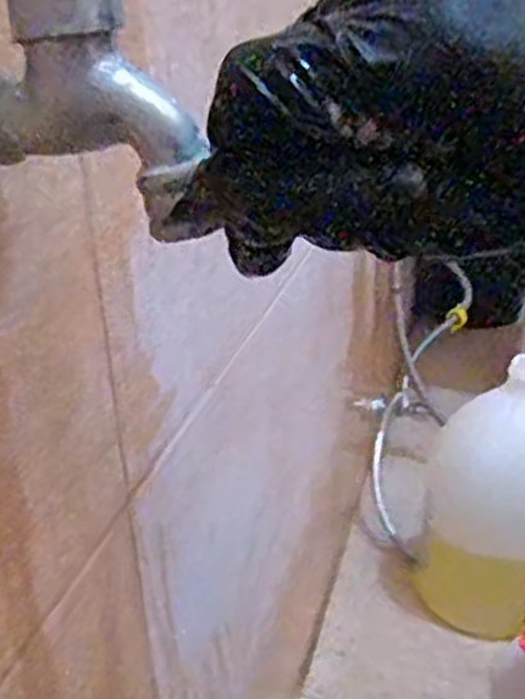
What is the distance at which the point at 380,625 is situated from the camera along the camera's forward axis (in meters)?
0.864

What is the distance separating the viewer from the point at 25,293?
265mm

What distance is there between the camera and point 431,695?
0.789 metres

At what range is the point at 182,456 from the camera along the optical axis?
418 millimetres

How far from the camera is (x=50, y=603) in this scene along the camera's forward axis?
0.955ft

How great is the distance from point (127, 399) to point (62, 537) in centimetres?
7.5

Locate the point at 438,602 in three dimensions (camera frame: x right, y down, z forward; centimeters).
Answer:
(19.2, 28.2, 89.3)

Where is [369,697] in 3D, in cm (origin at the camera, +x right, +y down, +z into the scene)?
(10.6, 35.1, 79.4)

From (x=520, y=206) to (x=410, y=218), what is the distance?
0.97 inches

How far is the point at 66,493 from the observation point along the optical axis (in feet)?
0.986

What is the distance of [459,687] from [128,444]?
0.588 metres

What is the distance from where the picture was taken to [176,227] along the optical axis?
0.660 ft

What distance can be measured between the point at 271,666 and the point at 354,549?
24.4 cm

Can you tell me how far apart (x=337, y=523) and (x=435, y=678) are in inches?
9.34

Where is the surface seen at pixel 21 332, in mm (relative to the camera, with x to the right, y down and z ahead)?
(-81, -5, 264)

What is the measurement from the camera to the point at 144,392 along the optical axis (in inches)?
14.56

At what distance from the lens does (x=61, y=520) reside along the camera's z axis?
29.7 cm

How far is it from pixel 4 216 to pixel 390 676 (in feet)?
2.323
